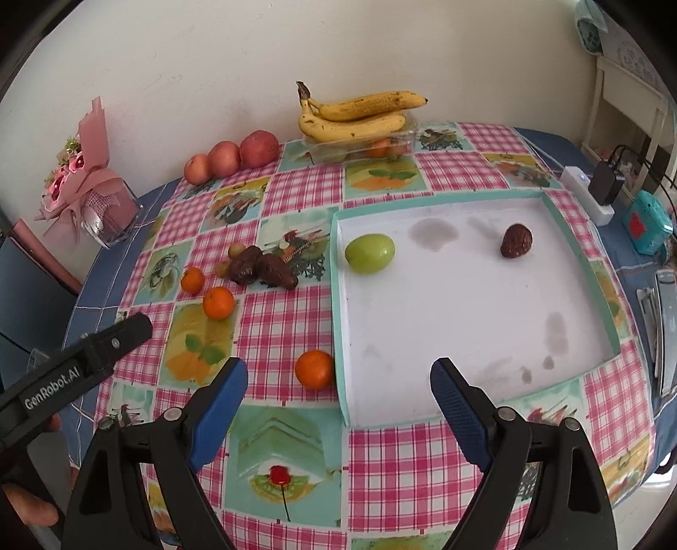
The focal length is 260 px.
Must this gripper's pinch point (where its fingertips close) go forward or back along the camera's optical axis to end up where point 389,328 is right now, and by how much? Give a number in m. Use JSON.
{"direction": "forward", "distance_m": 0.109}

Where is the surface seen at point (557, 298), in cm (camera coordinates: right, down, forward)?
(23.9, 0.8, 20.7)

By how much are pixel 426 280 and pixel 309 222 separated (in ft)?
0.557

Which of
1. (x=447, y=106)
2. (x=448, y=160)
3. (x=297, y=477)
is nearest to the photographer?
(x=297, y=477)

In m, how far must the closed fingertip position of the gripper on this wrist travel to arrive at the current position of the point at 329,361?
0.086

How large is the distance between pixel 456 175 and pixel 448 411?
0.341 meters

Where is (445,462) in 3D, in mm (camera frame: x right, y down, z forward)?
(89, 141, 167)

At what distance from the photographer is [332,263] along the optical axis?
25.6 centimetres

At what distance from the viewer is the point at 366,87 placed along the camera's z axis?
1.262 ft

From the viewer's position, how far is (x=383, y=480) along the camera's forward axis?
0.170 metres

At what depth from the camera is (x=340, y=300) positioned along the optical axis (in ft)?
0.826

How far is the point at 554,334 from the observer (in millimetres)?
192

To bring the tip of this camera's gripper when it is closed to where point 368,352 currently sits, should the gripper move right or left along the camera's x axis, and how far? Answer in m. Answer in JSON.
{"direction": "right", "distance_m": 0.027}

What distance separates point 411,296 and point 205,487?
290 millimetres

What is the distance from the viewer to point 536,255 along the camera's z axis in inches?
9.29

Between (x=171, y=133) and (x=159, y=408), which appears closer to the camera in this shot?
(x=159, y=408)

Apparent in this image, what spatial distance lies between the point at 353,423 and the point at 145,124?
0.729 metres

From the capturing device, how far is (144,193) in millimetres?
568

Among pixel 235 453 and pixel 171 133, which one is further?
pixel 171 133

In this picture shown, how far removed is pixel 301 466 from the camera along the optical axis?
188 mm

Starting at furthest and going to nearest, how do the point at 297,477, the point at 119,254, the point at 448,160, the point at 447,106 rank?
the point at 119,254, the point at 447,106, the point at 448,160, the point at 297,477

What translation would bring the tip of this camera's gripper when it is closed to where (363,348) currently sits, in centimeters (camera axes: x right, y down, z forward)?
(2.3, 1.6, 10.4)

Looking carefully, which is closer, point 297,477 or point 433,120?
point 297,477

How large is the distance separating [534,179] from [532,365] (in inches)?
11.54

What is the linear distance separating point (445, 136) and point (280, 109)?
329mm

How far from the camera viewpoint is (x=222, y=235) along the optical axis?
36.3 cm

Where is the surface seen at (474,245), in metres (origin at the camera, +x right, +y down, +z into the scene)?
(0.155, -0.052, 0.262)
